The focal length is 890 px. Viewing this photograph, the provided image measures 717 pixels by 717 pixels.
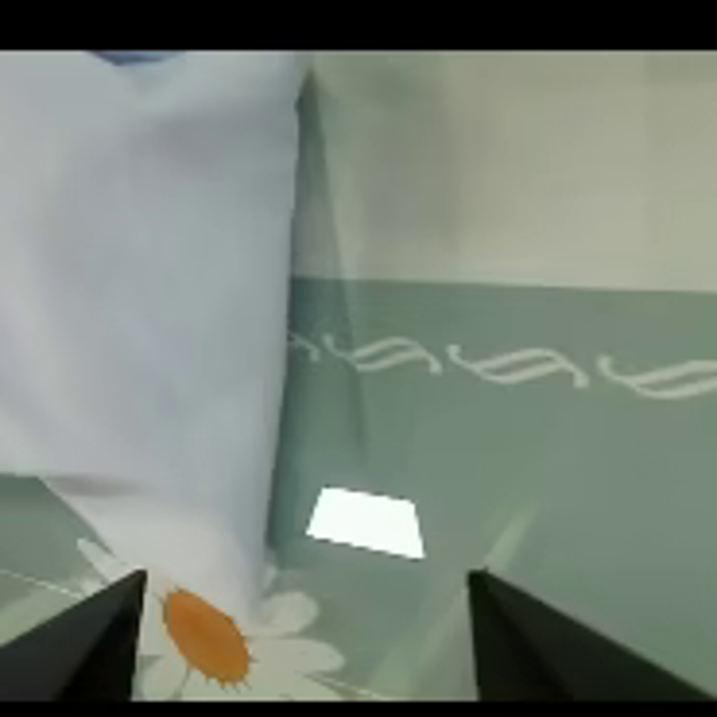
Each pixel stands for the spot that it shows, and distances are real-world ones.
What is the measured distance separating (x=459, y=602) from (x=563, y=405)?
7.4cm

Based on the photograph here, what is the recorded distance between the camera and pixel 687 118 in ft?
0.596

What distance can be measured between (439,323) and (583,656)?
0.328 feet

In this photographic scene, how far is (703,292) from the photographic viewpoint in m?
0.193

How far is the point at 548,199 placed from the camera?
0.662 feet

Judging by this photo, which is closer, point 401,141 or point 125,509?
point 401,141

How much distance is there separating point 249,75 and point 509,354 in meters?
0.092

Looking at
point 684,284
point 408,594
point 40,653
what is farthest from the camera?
point 408,594

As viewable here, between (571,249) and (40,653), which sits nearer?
(40,653)

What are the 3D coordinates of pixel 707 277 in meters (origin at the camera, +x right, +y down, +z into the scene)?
(0.072, -0.017, 0.191)

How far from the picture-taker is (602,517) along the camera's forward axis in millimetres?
224

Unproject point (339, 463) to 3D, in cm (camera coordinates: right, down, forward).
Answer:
(-0.6, 3.1, 26.2)

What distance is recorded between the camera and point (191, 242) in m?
0.249

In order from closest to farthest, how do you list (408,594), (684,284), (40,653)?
1. (40,653)
2. (684,284)
3. (408,594)

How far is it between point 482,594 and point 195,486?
129mm

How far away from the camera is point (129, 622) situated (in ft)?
0.567

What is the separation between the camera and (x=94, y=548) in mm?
350

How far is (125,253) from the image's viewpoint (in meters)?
0.261

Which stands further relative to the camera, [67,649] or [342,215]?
[342,215]

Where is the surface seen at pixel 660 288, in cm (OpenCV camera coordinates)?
(6.4, -1.5, 19.7)

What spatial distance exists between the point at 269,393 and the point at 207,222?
52 millimetres

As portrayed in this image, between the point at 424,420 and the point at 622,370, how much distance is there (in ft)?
0.181

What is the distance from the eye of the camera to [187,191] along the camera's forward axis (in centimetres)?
24.3
